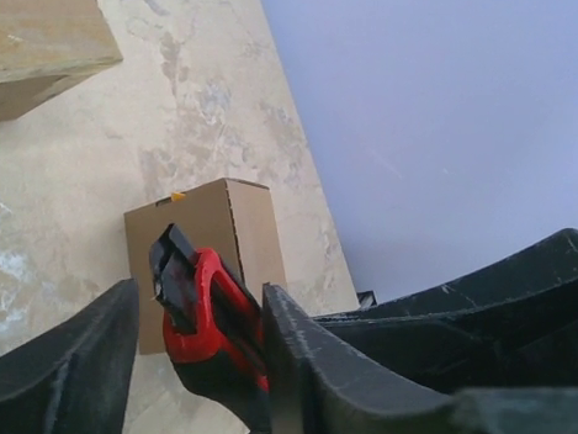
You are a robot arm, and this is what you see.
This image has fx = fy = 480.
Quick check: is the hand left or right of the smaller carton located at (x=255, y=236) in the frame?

Left.

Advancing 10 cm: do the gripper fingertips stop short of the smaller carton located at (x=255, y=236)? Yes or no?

Yes.

